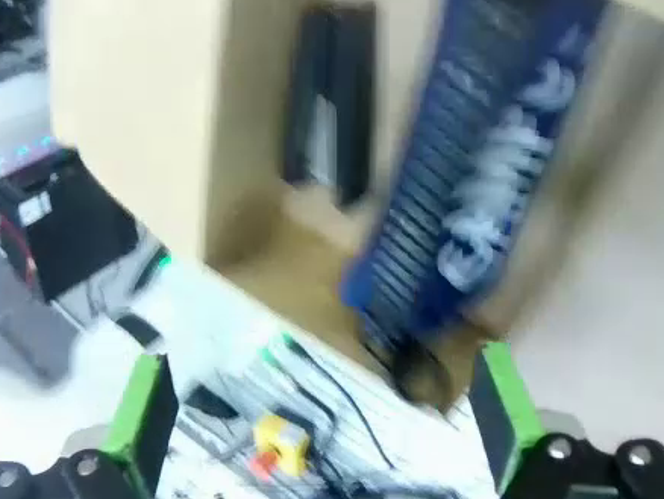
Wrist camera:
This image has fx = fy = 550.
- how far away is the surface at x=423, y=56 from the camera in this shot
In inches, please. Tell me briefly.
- Maybe 10.7 inches.
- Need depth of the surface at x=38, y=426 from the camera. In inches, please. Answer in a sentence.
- Its depth is about 15.0 inches.
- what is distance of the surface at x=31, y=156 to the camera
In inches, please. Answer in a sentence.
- It's roughly 74.9 inches from the lens.
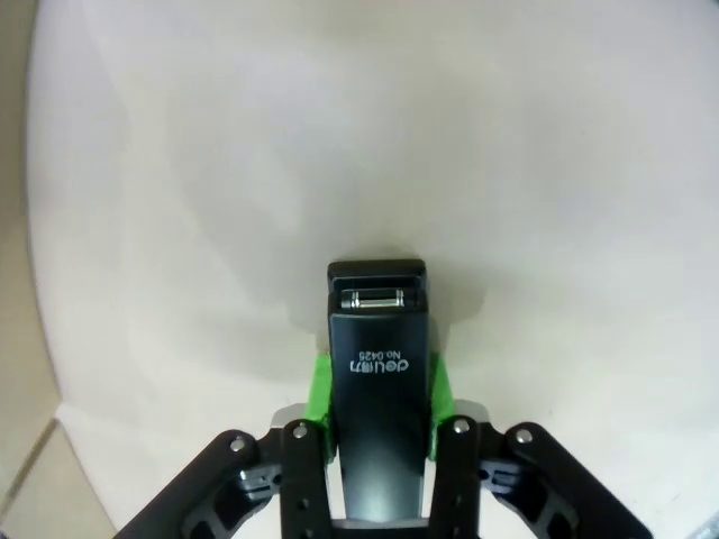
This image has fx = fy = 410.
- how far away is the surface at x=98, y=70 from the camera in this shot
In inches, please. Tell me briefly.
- Maybe 4.1 inches.
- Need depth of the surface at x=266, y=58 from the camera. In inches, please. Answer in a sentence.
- Its depth is about 4.2 inches.
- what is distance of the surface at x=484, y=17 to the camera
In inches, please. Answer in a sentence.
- It's roughly 3.9 inches from the lens.
